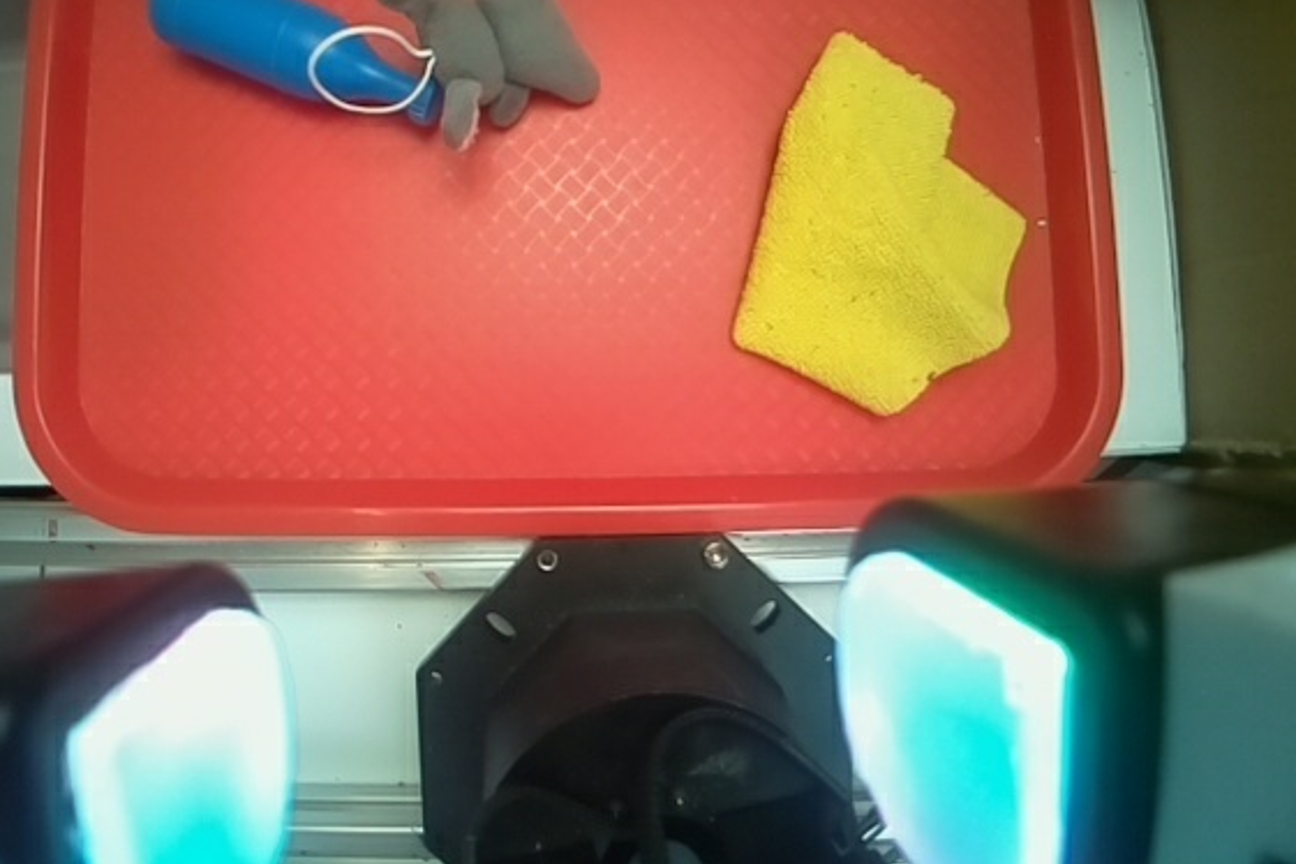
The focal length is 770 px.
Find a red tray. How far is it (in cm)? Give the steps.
Pixel: (567, 447)
Edge pixels: (24, 155), (1105, 155)
Size in the image = 1105 - 24 = 1081 px
Physical size ≈ 40.7 cm
Depth = focal length × physical size / size in the image = 770 × 40.7 / 1081 = 29.0 cm
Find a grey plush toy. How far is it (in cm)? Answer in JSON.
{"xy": [497, 40], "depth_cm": 25.9}
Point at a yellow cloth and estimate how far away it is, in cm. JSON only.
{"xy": [876, 227], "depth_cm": 27.0}
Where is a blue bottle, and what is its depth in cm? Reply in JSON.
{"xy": [266, 35], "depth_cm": 25.7}
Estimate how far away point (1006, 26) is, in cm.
29.3
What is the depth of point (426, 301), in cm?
28.2
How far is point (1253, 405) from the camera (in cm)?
26.5
